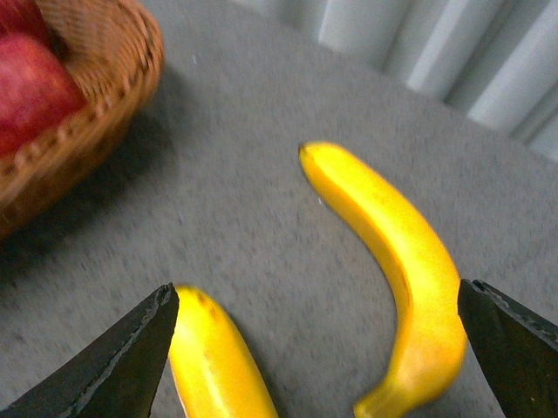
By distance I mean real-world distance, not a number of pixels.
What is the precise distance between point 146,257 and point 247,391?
110 mm

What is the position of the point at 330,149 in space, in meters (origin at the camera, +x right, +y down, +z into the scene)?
(0.037, -0.047, 0.258)

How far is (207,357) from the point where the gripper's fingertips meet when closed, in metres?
0.08

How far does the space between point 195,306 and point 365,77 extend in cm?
32.7

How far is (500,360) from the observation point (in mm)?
84

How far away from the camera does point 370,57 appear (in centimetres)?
41.9

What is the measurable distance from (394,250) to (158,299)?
0.16m

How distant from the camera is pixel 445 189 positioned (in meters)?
0.30

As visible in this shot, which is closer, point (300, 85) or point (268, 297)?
point (268, 297)

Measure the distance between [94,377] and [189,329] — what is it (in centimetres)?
10.3

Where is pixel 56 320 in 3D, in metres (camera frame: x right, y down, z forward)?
(-0.123, 0.059, 0.189)

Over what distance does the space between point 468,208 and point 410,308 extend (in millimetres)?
136

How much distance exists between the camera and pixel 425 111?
0.36 m

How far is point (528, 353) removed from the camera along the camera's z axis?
75 millimetres

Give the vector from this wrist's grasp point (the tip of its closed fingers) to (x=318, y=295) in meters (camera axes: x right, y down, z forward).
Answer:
(0.017, 0.030, 0.120)

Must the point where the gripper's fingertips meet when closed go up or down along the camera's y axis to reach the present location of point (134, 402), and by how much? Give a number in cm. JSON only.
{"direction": "down", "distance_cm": 2.0}

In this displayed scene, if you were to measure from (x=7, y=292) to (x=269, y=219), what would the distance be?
0.537 feet

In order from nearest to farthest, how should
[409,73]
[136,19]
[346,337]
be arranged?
1. [346,337]
2. [136,19]
3. [409,73]

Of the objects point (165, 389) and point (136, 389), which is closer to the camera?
point (136, 389)

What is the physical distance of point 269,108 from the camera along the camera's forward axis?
0.33 metres

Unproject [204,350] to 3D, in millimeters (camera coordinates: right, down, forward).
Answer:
(-34, 63, 158)

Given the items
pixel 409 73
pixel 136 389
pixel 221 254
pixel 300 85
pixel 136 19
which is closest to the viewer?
pixel 136 389

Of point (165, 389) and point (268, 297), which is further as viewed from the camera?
point (268, 297)

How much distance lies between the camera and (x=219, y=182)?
0.27 metres

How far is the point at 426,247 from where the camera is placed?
0.687 ft

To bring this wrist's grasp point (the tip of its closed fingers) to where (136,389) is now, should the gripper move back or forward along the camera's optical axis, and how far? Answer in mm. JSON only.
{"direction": "back", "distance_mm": 23}

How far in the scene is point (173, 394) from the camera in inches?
6.99
